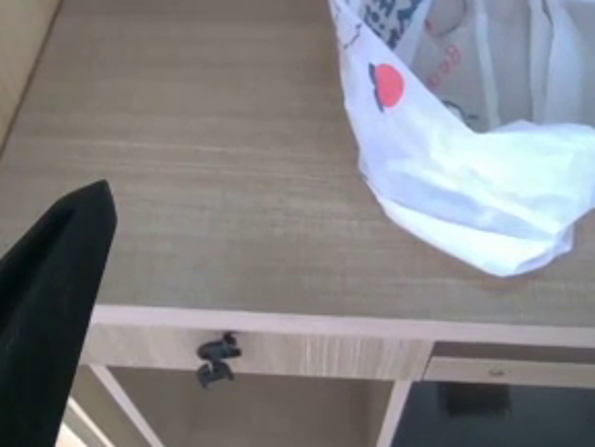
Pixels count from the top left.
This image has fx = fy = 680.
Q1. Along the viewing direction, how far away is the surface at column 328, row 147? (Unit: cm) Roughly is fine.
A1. Roughly 51 cm.

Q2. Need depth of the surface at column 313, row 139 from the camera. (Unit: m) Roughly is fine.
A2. Roughly 0.51 m.

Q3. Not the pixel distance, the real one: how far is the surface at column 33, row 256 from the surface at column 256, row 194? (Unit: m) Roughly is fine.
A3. Roughly 0.38 m.

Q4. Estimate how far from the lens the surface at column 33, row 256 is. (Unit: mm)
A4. Roughly 108 mm.

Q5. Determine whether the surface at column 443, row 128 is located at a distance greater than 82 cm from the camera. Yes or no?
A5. No.

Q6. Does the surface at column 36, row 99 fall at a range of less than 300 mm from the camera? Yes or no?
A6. No.

